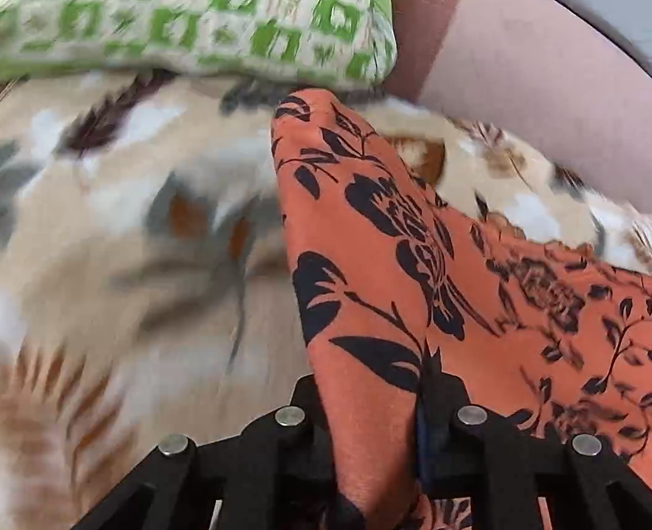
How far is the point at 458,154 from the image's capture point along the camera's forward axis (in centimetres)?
42.4

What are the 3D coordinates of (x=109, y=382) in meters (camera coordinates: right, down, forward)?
(-0.144, 0.077, 0.210)

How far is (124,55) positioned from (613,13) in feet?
2.361

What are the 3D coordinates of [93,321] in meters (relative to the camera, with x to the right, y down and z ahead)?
(-0.162, 0.040, 0.225)

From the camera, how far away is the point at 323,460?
7.4 centimetres

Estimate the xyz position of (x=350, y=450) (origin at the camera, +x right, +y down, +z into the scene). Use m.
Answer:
(0.005, 0.041, 0.077)

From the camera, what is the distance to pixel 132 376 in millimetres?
217

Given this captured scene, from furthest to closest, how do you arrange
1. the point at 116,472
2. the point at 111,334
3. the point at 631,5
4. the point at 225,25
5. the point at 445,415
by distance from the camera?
the point at 631,5 → the point at 225,25 → the point at 111,334 → the point at 116,472 → the point at 445,415

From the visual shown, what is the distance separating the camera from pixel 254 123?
13.43 inches

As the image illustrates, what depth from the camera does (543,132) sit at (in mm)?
480

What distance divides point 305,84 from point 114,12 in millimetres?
215

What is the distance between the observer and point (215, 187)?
0.301 metres

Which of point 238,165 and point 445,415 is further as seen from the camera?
point 238,165

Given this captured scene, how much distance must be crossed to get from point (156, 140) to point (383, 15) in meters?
0.277

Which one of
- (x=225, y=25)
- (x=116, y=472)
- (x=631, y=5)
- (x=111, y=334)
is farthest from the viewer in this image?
(x=631, y=5)

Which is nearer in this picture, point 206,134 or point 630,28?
point 206,134

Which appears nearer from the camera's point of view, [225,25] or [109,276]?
[109,276]

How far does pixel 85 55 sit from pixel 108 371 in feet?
0.930

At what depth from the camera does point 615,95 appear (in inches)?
17.12

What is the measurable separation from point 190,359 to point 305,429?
181 millimetres

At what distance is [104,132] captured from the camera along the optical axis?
0.964 ft

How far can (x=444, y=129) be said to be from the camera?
1.456 feet

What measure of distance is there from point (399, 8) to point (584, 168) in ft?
1.306
